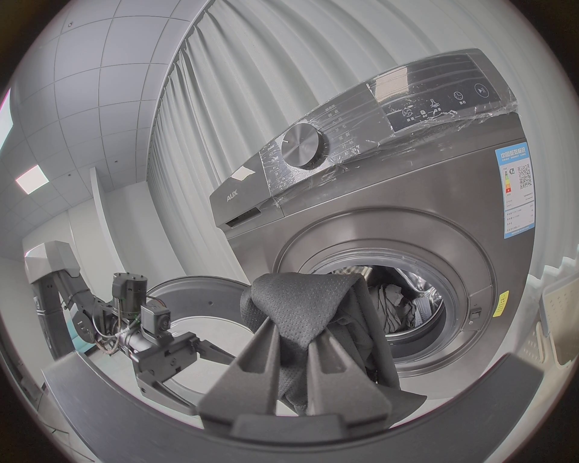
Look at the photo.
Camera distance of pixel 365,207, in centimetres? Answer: 19.2 centimetres
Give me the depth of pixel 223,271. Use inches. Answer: 70.9 inches
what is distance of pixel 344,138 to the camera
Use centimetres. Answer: 16.7 centimetres
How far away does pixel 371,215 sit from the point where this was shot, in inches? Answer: 7.7 inches
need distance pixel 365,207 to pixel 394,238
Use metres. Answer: 0.062 metres
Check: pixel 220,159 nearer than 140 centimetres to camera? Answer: Yes
